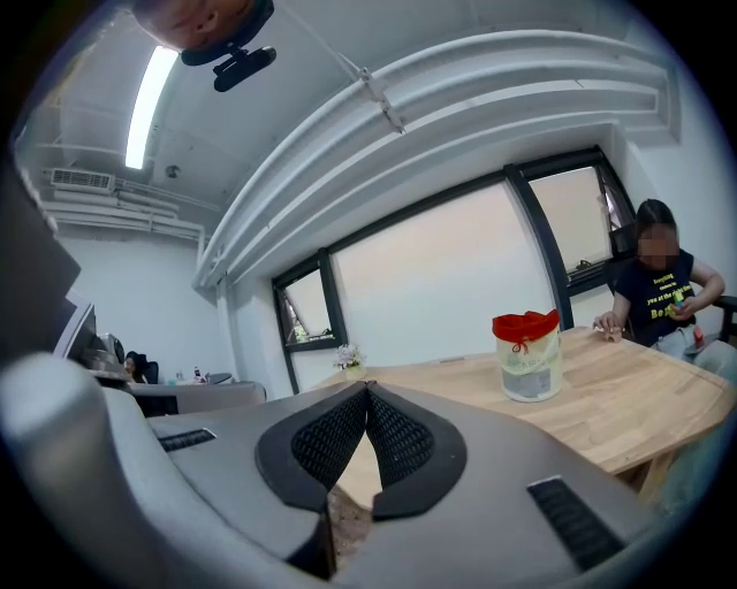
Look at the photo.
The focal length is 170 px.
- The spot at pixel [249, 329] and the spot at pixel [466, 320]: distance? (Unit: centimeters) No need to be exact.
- About 224 cm.
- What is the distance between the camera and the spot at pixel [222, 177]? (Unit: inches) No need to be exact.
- Somewhere near 65 in.
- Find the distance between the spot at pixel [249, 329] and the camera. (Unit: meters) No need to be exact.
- The camera is 1.82 m from the spot at pixel [249, 329].
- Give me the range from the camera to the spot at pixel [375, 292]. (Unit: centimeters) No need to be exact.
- The spot at pixel [375, 292] sits about 139 cm away.
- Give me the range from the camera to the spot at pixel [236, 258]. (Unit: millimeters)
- It's 1707 mm away.
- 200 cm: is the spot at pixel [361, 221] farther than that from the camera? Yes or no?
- no
